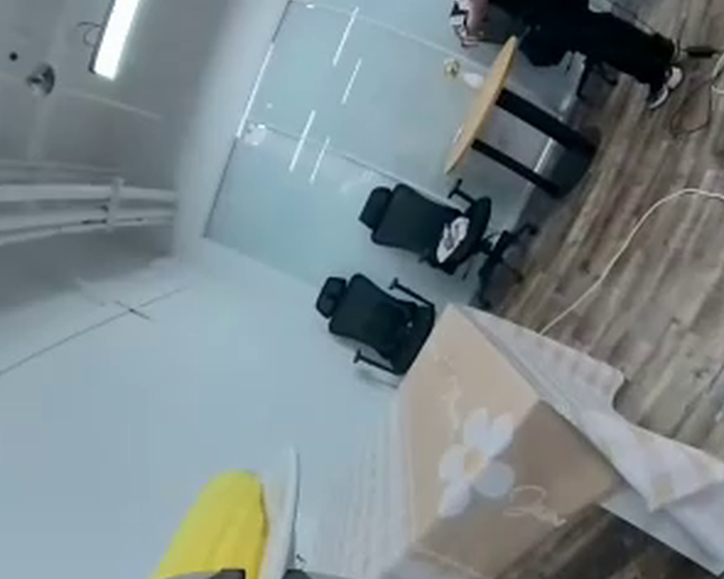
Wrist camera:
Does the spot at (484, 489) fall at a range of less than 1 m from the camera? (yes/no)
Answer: yes
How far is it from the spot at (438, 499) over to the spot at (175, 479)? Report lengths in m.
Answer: 0.97 m
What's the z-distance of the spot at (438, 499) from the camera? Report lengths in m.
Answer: 0.52 m
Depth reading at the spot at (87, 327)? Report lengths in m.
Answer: 1.59 m
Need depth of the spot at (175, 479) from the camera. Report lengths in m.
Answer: 1.03 m
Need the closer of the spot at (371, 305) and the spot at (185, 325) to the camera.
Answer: the spot at (185, 325)
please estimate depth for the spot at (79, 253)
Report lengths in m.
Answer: 2.38 m
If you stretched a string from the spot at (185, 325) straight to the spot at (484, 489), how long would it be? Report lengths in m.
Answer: 2.04 m
